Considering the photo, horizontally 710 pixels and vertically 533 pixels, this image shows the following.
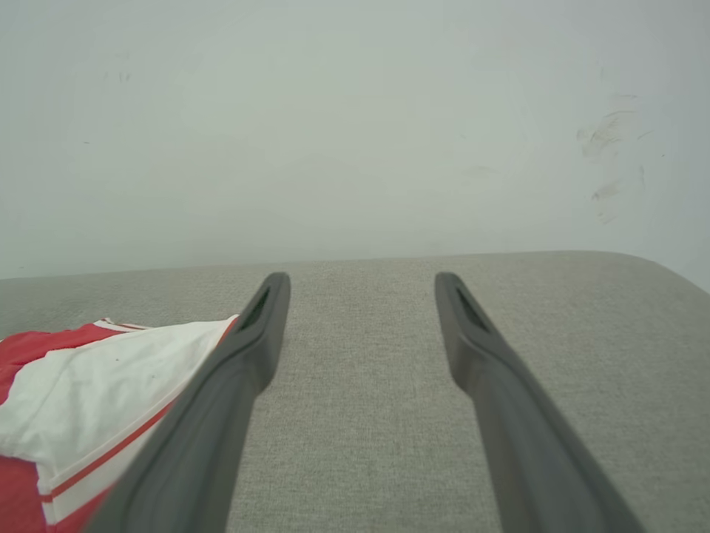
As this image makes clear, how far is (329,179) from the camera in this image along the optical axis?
60.3 centimetres

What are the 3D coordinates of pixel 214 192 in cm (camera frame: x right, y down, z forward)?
(-24.5, -13.0, 62.5)

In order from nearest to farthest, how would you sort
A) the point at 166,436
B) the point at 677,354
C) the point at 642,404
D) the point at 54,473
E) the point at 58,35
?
the point at 166,436
the point at 54,473
the point at 642,404
the point at 677,354
the point at 58,35

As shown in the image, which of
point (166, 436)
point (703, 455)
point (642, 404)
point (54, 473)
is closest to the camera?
point (166, 436)

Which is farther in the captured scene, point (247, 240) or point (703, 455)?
point (247, 240)

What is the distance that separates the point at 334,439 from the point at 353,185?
0.451 m

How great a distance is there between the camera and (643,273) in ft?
1.306

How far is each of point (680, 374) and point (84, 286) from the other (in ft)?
2.050

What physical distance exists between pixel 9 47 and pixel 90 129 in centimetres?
16.8

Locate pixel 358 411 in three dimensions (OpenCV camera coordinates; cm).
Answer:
(0.2, 9.7, 24.3)

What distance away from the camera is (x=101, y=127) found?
0.586 meters

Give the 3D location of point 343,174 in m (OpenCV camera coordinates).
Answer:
(-0.019, -0.154, 0.598)

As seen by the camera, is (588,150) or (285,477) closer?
(285,477)

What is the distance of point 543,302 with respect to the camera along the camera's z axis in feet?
1.140

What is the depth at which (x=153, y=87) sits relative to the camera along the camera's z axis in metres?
0.554

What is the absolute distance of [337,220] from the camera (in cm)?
63.5

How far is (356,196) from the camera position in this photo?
61.3 centimetres

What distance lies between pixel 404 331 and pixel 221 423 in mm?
258

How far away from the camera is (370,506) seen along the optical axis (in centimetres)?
19.3

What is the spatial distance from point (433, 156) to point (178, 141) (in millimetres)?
418

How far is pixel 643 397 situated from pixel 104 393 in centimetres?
34.8

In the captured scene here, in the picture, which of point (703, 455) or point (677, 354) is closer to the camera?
point (703, 455)

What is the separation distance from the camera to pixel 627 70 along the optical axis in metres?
0.502
